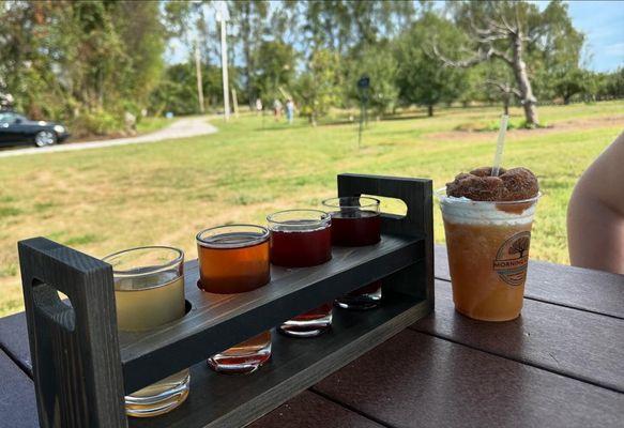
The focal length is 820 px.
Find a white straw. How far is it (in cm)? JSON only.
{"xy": [500, 146], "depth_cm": 81.9}
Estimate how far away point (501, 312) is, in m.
0.806
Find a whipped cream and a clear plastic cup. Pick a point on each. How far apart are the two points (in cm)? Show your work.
Whipped cream: at (484, 211), depth ≈ 77.8 cm
Clear plastic cup: at (487, 254), depth ≈ 78.9 cm
Gap across the image ≈ 4.1 cm
Depth gap = 78.9 - 77.8 = 1.1 cm
Total distance = √(gap across the image² + depth gap²) = √(4.1² + 1.1²) = 4.2 cm
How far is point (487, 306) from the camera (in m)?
0.806
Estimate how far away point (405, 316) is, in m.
0.804
